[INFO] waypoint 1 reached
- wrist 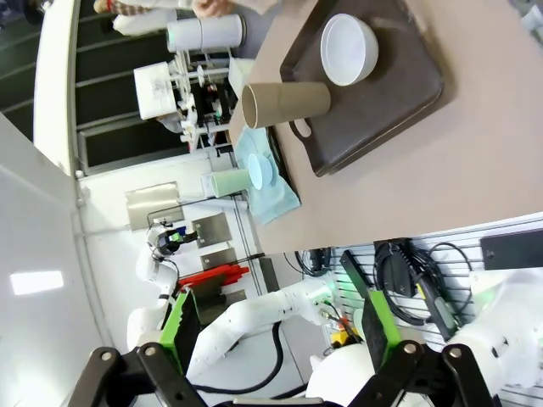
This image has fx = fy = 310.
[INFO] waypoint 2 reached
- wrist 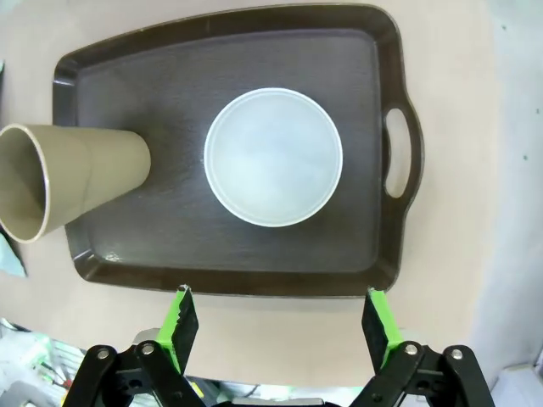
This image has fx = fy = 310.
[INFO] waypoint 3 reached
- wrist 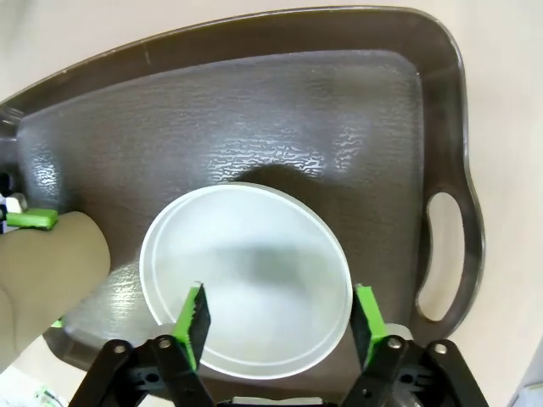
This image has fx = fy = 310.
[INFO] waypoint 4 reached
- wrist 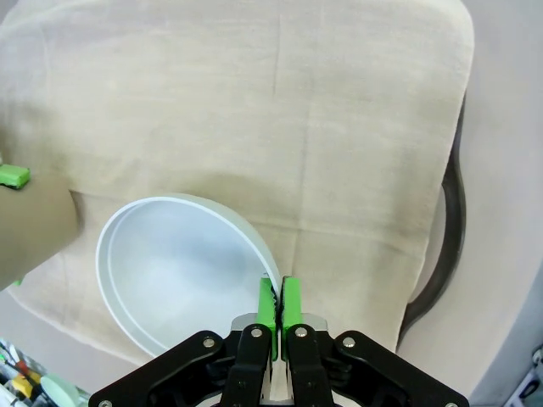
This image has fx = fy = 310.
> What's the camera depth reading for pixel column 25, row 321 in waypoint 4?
It's 29.8 cm away.
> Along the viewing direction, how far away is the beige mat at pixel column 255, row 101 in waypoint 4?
That's 18.1 cm.
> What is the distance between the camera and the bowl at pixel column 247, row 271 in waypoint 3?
16.5 cm.
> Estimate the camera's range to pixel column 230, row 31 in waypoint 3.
Depth: 14.6 cm.
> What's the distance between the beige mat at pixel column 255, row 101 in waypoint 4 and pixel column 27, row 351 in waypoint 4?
Roughly 47.8 cm.
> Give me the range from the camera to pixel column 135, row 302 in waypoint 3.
That's 23.8 cm.
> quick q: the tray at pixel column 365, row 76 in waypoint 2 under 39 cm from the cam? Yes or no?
Yes.
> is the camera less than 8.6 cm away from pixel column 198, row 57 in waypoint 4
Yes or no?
No.
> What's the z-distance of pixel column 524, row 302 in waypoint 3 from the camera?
I'd say 17.3 cm.
